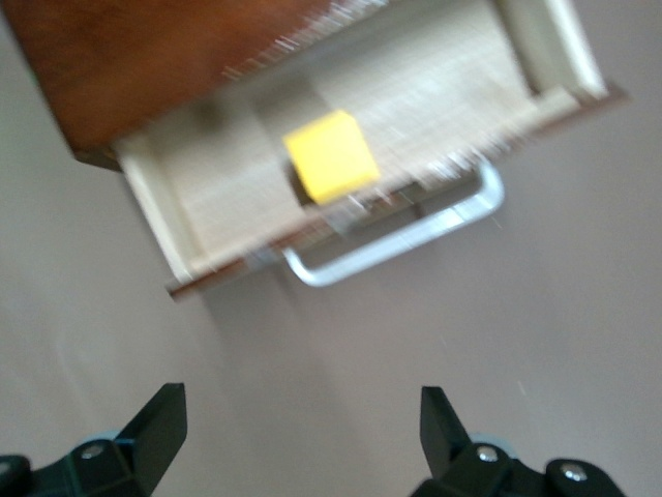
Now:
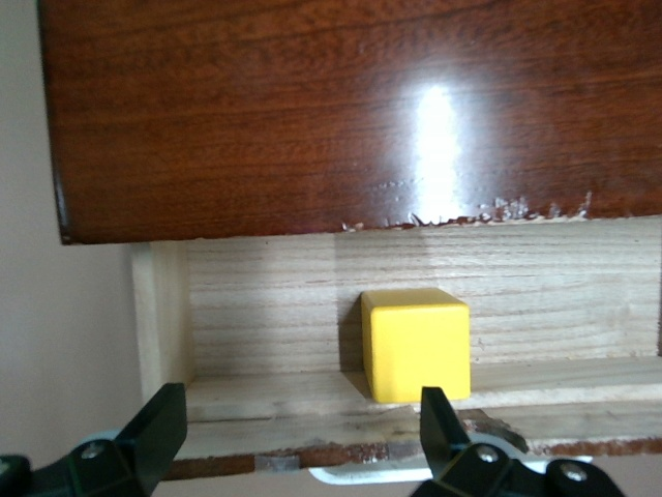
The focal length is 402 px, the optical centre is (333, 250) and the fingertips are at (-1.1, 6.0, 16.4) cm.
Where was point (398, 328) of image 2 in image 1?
[308, 146]
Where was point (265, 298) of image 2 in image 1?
[232, 185]
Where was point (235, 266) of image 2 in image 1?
[201, 169]
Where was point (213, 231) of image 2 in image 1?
[153, 112]
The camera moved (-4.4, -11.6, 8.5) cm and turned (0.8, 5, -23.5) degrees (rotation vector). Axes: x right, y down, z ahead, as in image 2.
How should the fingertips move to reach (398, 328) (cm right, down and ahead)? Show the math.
Match in image 1: (308, 146)
Lens distortion: small
Corrected for the turn = (308, 146) rotated by (-0.8, -5, 23.5) degrees = (316, 143)
Shift in y = 143 − 328 = -185 px
Pixels from centre = 143 − 250 = -107 px
Depth = (focal length × move down − pixels from centre × move ahead) ÷ shift = (402 × (-11.6) − (-107) × 8.5) ÷ (-185) = (-4663.2 − (-909.5)) ÷ (-185) = -3753.7 ÷ (-185) = 20.3 cm
Right of the camera = (x − centre x) × depth ÷ focal length = (398 − 333) × 20.3 ÷ 402 = 3.3 cm
Down from the camera = (y − centre y) × depth ÷ focal length = (328 − 250) × 20.3 ÷ 402 = 3.9 cm
Offset = (right, down, depth) − fingertips = (3.3, 3.9, 20.3) − (-1.1, 6.0, 16.4) = (4.4, -2.1, 3.9) cm
Between the fingers? no
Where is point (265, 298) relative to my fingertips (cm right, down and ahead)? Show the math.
Match in image 1: (232, 185)
Lens distortion: small
Corrected for the turn = (232, 185) rotated by (-0.8, -5, 23.5) degrees = (229, 146)
Shift in y = 146 − 298 = -152 px
Pixels from centre = 146 − 250 = -104 px
Depth = (focal length × move down − pixels from centre × move ahead) ÷ shift = (402 × (-11.6) − (-104) × 8.5) ÷ (-152) = (-4663.2 − (-884)) ÷ (-152) = -3779.2 ÷ (-152) = 24.9 cm
Right of the camera = (x − centre x) × depth ÷ focal length = (265 − 333) × 24.9 ÷ 402 = -4.2 cm
Down from the camera = (y − centre y) × depth ÷ focal length = (298 − 250) × 24.9 ÷ 402 = 3.0 cm
Offset = (right, down, depth) − fingertips = (-4.2, 3.0, 24.9) − (-1.1, 6.0, 16.4) = (-3.1, -3.0, 8.5) cm
Between the fingers? no
